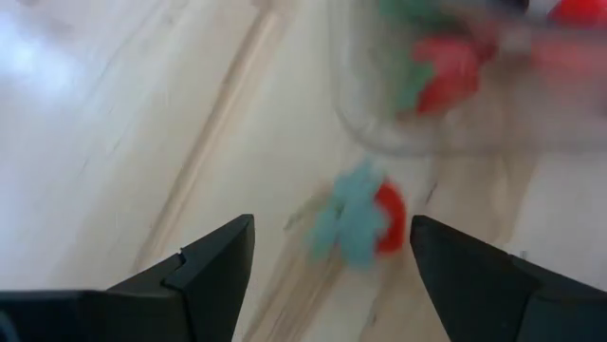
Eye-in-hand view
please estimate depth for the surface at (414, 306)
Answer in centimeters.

13

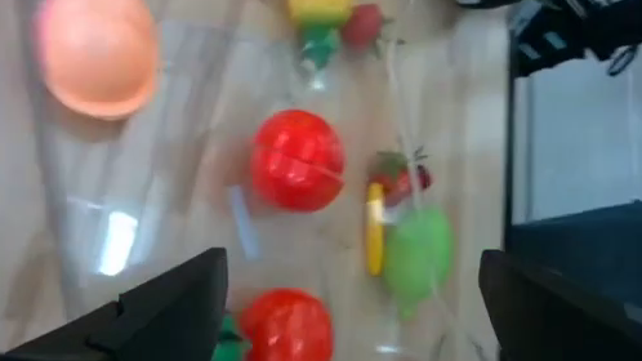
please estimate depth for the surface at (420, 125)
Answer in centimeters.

37

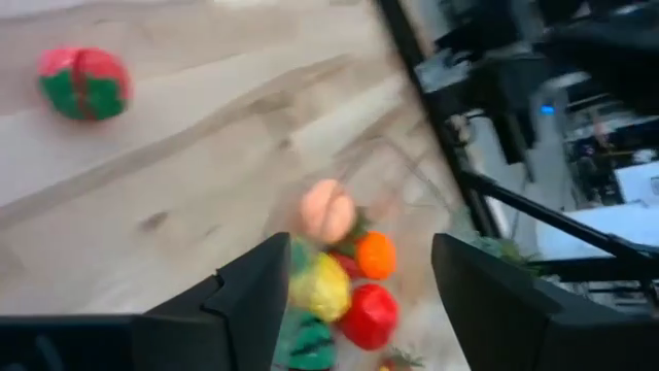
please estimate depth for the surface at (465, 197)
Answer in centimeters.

63

